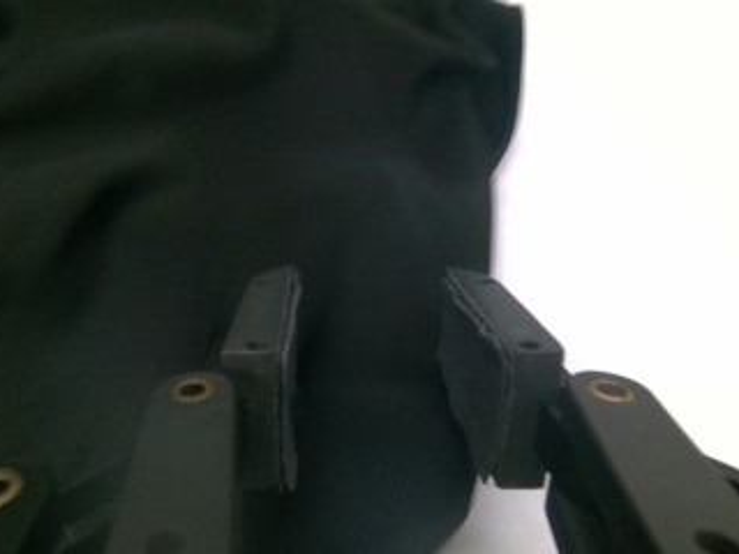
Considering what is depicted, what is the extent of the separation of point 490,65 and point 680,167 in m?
0.07

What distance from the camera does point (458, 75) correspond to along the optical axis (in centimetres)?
16.5

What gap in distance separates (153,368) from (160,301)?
1.7 centimetres

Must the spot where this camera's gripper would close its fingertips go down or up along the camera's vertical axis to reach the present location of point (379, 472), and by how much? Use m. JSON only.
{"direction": "down", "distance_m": 0.032}

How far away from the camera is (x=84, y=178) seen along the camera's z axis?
0.12 metres

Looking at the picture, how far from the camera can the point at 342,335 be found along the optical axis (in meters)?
0.12

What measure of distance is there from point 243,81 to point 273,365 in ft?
0.36

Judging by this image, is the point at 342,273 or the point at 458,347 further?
the point at 342,273

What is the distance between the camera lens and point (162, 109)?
0.14 metres

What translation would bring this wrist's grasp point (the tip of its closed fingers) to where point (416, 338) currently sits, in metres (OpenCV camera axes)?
(0.012, 0.006, 0.009)

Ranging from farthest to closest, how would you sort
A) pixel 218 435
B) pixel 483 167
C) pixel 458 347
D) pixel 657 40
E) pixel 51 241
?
pixel 657 40
pixel 483 167
pixel 51 241
pixel 458 347
pixel 218 435

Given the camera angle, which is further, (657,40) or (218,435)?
(657,40)

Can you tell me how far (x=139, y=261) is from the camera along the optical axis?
0.12m

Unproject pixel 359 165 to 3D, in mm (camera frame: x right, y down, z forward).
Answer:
(-3, -32, 142)

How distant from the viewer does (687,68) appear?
0.19 m

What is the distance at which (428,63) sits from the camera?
6.43 inches

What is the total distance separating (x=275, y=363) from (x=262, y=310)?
1.4cm

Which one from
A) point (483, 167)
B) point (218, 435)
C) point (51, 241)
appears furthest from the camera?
point (483, 167)

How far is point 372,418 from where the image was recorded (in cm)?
11.2

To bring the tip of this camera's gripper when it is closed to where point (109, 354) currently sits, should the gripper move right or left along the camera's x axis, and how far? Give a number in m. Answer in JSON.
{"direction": "left", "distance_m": 0.058}

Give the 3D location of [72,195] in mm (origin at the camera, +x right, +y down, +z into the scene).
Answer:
(-76, -21, 121)

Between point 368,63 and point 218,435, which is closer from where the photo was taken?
point 218,435

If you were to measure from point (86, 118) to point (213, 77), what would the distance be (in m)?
0.04

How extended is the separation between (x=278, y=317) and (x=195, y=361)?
4.6 centimetres

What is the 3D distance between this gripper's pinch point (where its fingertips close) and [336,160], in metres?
0.05

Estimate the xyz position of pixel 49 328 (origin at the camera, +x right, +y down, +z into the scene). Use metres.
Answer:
(-0.075, 0.012, 0.110)

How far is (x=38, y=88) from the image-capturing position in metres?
0.13
